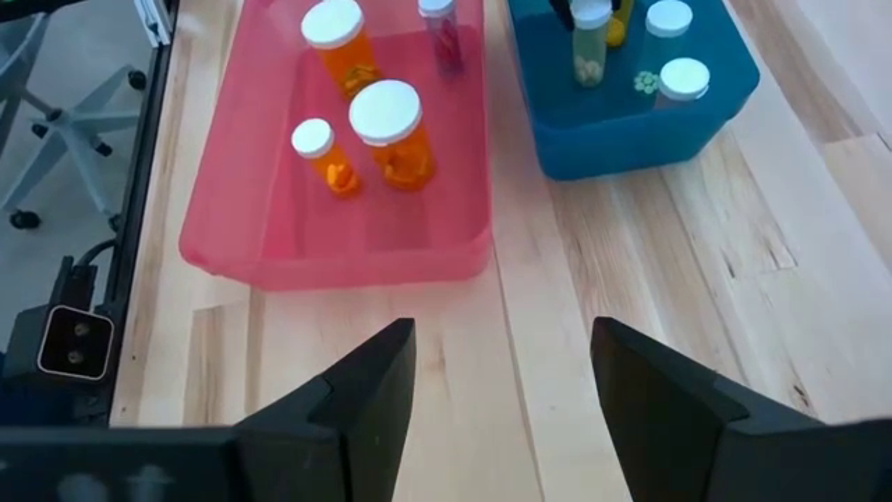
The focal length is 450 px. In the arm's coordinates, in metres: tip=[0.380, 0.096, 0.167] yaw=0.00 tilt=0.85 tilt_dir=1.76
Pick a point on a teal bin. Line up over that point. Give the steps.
Teal bin: at (613, 145)
Where the gripper would land: (526, 420)
Error right in the image ≈ 0.069 m
Error up in the image ≈ 0.155 m
Image right, in the arm's axes = (cos(yaw), sin(yaw)) = (cos(0.00), sin(0.00)) = (1.000, 0.000)
Image up, in the arm's axes = (-sin(yaw), cos(yaw)) = (0.000, 1.000)
Move = error right × image right + error up × image up = 0.069 × (1.000, 0.000) + 0.155 × (0.000, 1.000) = (0.069, 0.155) m
New position = tip + move = (0.380, 0.096) + (0.069, 0.155) = (0.449, 0.251) m
Length of the move = √(0.069² + 0.155²) = 0.170 m
Lined up before the move (within 0.02 m)? 0.170 ≥ 0.02, so no
